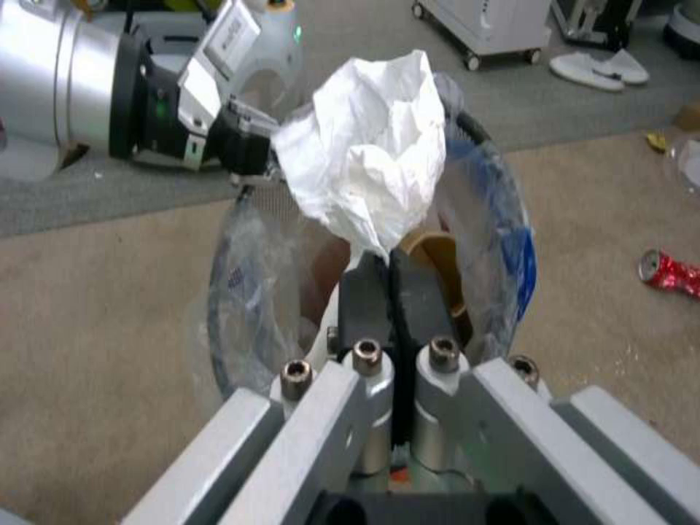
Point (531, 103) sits 1237mm from the camera.
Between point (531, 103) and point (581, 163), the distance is 292mm.
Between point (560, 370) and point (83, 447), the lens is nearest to point (83, 447).
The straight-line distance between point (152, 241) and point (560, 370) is 850mm.
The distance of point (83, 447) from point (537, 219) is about 978mm.
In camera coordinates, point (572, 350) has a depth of 665mm.
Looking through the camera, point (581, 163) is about 1028mm away.
